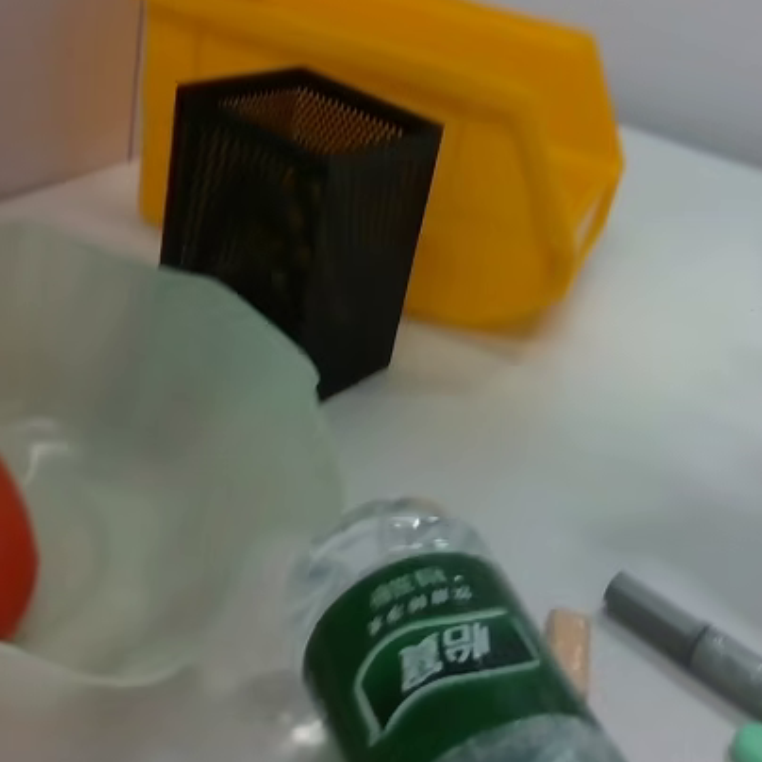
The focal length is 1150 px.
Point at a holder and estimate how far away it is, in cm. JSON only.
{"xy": [302, 223], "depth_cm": 39.7}
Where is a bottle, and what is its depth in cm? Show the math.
Position in the image: (449, 676)
Endpoints: (341, 759), (536, 632)
Span in pixels = sqrt((536 - 341)^2 + (759 - 632)^2) = 233 px
Real span ≈ 5.3 cm
Depth = focal length * real span / span in pixels = 1150 * 5.3 / 233 = 26.2 cm
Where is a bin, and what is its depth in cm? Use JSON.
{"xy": [438, 112], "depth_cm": 48.0}
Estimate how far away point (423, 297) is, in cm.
52.9
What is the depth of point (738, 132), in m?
0.92
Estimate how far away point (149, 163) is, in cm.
54.5
